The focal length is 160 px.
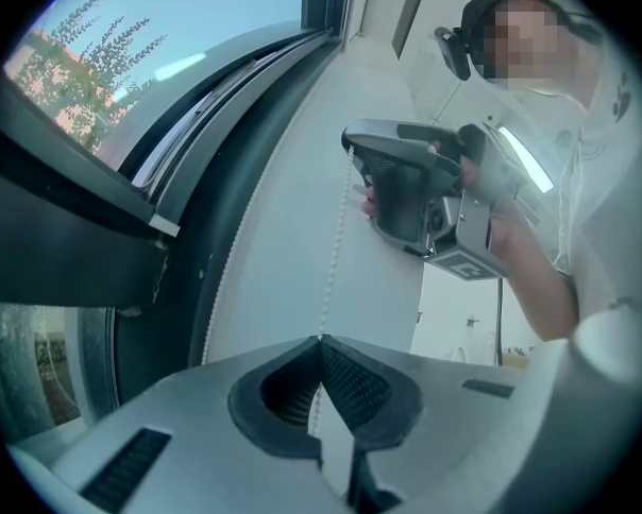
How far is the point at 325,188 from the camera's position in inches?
7.49

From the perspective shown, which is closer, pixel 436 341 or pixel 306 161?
pixel 306 161

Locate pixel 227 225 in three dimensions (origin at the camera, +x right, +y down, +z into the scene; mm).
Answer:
(-91, -31, 143)

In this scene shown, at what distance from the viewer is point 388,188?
137mm

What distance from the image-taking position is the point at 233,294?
0.159m

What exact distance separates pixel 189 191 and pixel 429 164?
0.693ft

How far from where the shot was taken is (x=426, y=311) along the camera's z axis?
1.679 meters

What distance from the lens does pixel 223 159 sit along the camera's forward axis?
149 mm

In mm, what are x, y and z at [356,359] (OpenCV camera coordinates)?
(18, 52, 72)

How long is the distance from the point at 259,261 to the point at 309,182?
0.115 metres

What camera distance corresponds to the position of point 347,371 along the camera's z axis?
0.249ft

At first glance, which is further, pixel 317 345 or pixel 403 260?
pixel 403 260

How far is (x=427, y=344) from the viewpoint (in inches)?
63.18

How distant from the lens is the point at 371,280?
171 millimetres

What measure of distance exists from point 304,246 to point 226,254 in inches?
3.30

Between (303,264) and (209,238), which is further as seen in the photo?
(303,264)

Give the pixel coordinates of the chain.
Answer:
[340, 225]

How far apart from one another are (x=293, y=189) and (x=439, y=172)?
154 mm
